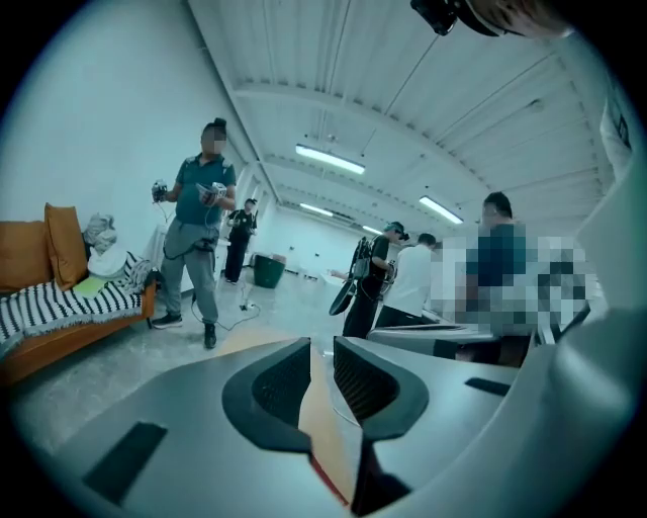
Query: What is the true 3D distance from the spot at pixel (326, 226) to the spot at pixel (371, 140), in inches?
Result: 118.3 in.
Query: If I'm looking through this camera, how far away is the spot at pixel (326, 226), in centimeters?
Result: 476.5 cm.
